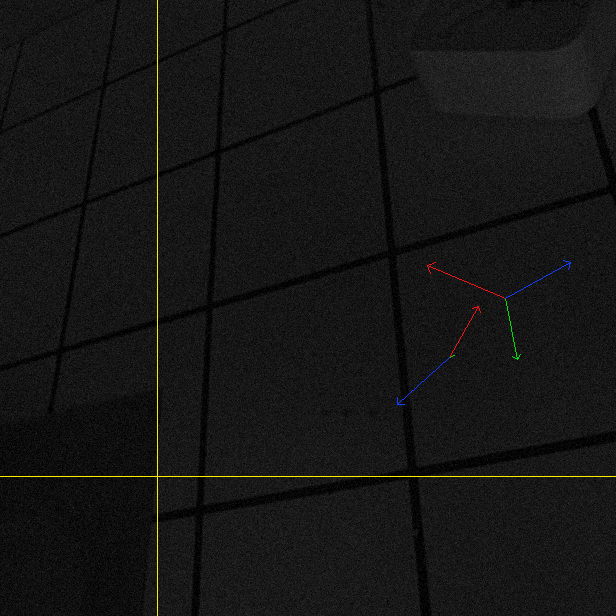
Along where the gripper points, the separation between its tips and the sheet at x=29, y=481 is 0.195 meters.
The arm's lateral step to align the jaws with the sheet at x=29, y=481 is 0.184 meters left.
